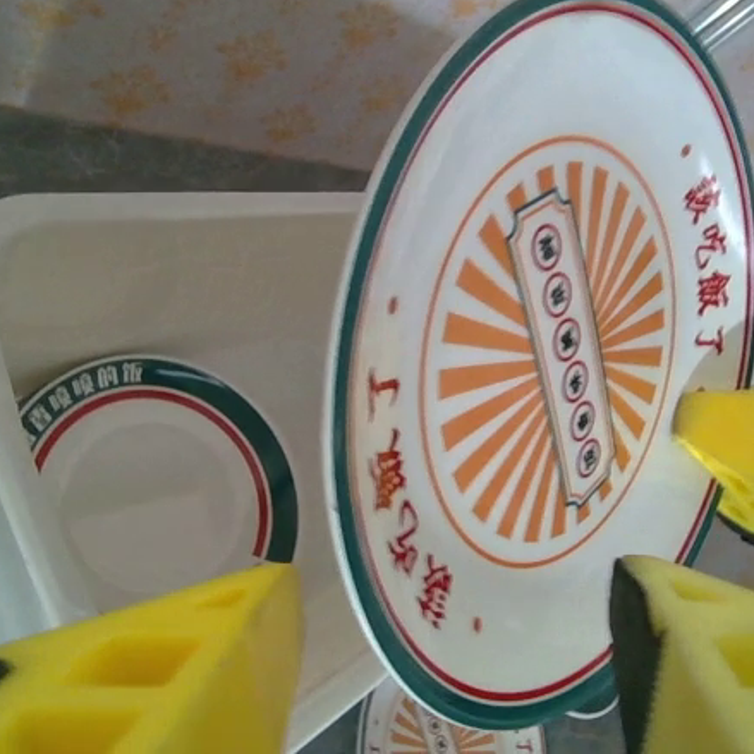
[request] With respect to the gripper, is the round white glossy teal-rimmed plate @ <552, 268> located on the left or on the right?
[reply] right
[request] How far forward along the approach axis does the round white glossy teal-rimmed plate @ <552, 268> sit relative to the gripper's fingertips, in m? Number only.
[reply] 0.092
